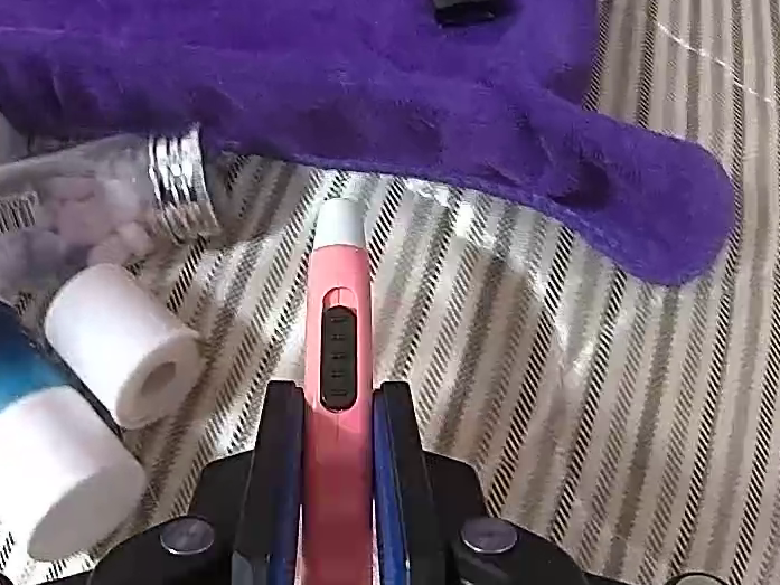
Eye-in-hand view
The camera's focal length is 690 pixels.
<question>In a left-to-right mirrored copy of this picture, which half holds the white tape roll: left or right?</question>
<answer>right</answer>
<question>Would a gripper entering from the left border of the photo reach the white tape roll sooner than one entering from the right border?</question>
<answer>yes</answer>
